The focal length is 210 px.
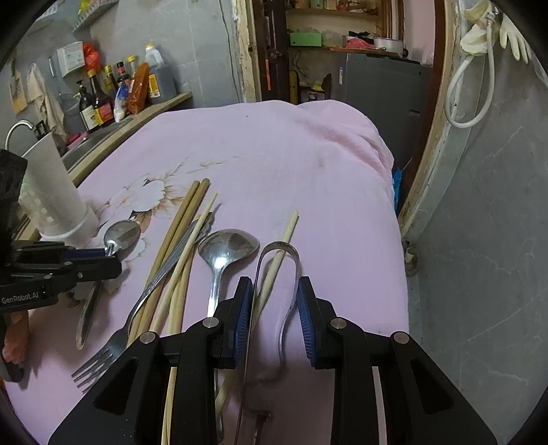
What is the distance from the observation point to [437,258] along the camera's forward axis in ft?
2.308

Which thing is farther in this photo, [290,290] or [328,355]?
[290,290]

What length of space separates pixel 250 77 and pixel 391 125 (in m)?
0.770

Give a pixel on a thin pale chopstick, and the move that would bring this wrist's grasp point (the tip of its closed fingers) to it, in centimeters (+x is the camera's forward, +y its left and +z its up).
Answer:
(285,236), offset (2.5, -0.9, 3.1)

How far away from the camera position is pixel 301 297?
104 millimetres

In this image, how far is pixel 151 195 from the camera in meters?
0.207

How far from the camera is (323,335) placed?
0.074 meters

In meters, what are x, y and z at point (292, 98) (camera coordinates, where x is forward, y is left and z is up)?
(1.451, -0.165, 1.043)

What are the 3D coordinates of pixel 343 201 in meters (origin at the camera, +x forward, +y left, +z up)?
(0.173, -0.062, 0.024)

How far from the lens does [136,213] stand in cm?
19.1

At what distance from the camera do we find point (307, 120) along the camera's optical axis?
274 millimetres

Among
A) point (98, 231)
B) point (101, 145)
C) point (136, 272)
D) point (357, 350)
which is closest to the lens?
point (357, 350)

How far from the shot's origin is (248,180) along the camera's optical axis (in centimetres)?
20.6

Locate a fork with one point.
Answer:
[102, 359]

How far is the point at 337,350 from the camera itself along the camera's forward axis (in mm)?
67

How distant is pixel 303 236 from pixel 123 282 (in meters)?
0.154

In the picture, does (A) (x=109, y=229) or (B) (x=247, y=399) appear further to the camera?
(A) (x=109, y=229)

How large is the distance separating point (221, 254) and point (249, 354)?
0.221 feet

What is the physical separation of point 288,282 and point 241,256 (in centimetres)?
3.5

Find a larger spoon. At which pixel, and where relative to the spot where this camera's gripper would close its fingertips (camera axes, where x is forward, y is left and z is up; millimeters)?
[227, 244], offset (13, 31, 26)
